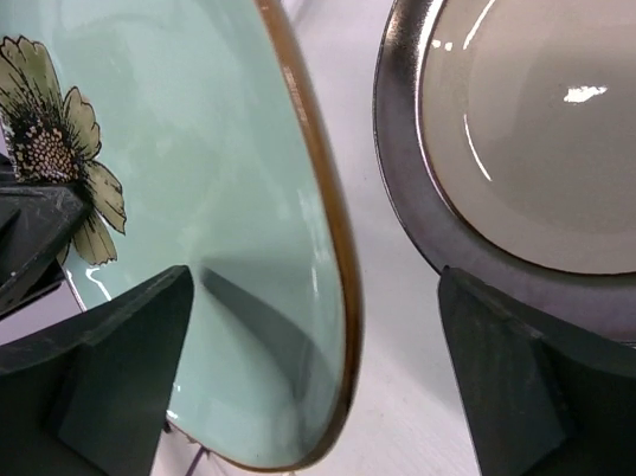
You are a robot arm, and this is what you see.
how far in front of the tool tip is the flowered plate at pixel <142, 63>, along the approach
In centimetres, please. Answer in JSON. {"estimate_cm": 3.5}
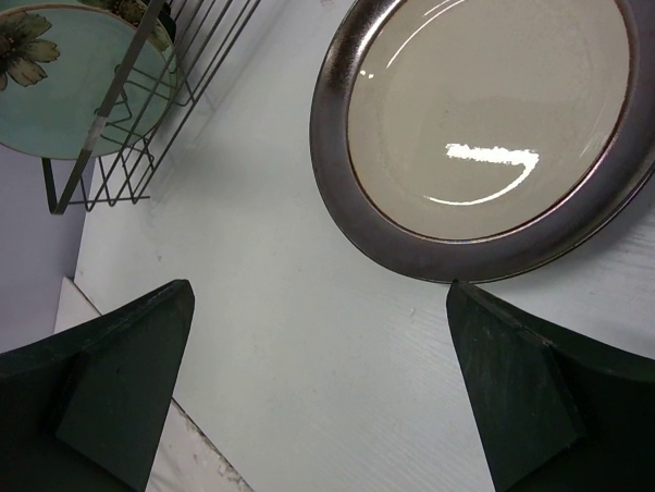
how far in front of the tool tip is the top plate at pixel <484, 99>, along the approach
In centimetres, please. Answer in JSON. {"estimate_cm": 14.9}
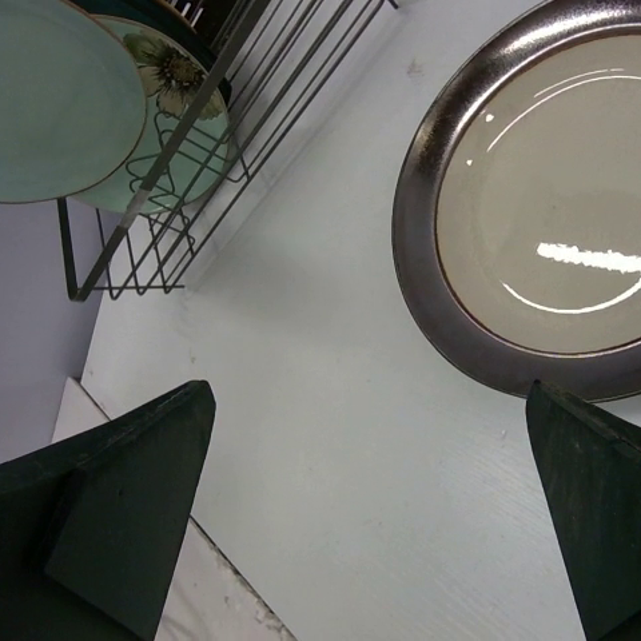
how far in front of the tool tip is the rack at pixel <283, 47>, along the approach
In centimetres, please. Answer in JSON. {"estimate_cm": 42.5}
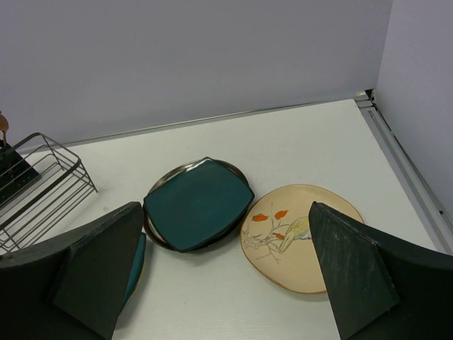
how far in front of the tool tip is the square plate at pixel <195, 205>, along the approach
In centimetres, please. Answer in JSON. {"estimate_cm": 21.5}
